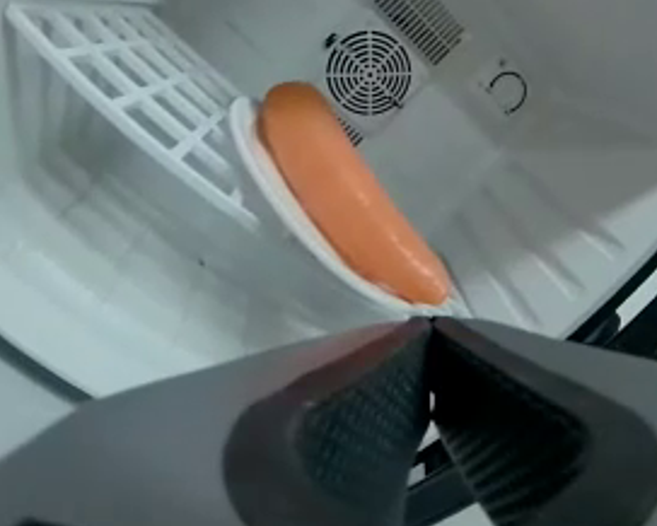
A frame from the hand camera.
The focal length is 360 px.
Q: Give a pixel on a plate, and its distance along the optical axis in centimeters.
A: [283, 203], 20.1 centimeters
